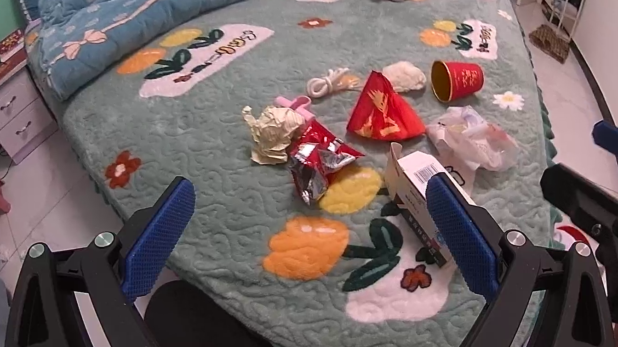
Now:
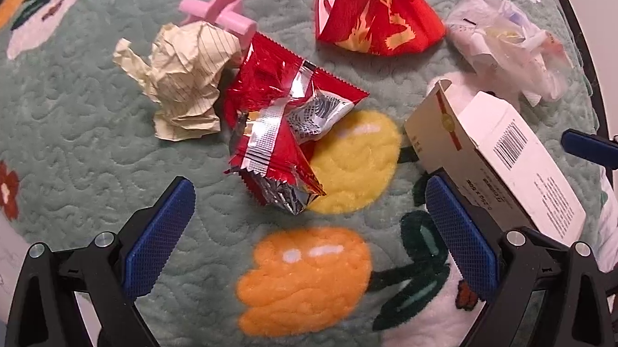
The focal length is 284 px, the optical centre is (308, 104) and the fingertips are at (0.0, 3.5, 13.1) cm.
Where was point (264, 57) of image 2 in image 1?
[316, 132]
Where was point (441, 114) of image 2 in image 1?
[392, 160]
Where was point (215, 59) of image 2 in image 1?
[292, 125]
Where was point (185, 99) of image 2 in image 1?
[273, 141]
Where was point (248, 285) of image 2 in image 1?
[277, 239]
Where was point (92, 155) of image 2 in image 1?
[206, 161]
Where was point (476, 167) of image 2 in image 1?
[405, 184]
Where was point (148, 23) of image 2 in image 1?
[254, 105]
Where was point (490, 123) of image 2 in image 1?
[418, 163]
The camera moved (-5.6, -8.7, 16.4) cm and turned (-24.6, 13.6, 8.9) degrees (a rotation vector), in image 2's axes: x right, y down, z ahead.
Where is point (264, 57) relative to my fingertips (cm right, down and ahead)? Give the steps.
Match in image 1: (316, 132)
Lens distortion: small
Corrected for the turn = (316, 132) rotated by (24.6, -13.6, -8.9) degrees = (240, 9)
Parallax in y = 9 - 57 = -48 px
Pixels from centre = 9 - 104 = -95 px
Depth = (focal length * move down - pixels from centre * move ahead) / parallax = (284 * (-8.7) - (-95) * 16.4) / (-48) = (-2470.8 - (-1558)) / (-48) = -912.8 / (-48) = 19.0 cm
Right of the camera = (x - centre x) * depth / focal length = (264 - 308) * 19.0 / 284 = -2.9 cm
Down from the camera = (y - centre y) * depth / focal length = (57 - 104) * 19.0 / 284 = -3.1 cm
Offset = (right, down, depth) - fingertips = (-2.9, -3.1, 19.0) - (0.0, 3.5, 13.1) = (-2.9, -6.6, 5.9) cm
If I closed now, would that point be between the fingertips? no
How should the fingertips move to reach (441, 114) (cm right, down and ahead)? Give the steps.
Match in image 1: (392, 160)
Lens distortion: small
Corrected for the turn = (392, 160) rotated by (24.6, -13.6, -8.9) degrees = (320, 28)
Parallax in x = 320 - 441 = -121 px
Pixels from centre = 320 - 308 = 12 px
Depth = (focal length * move right - pixels from centre * move ahead) / parallax = (284 * (-5.6) - 12 * 16.4) / (-121) = (-1590.4 - 196.8) / (-121) = -1787.2 / (-121) = 14.8 cm
Right of the camera ~ 7.5 cm
Down from the camera ~ 0.6 cm
Offset = (right, down, depth) - fingertips = (7.5, 0.6, 14.8) - (0.0, 3.5, 13.1) = (7.5, -2.9, 1.7) cm
If I closed now, would that point be between the fingertips? no
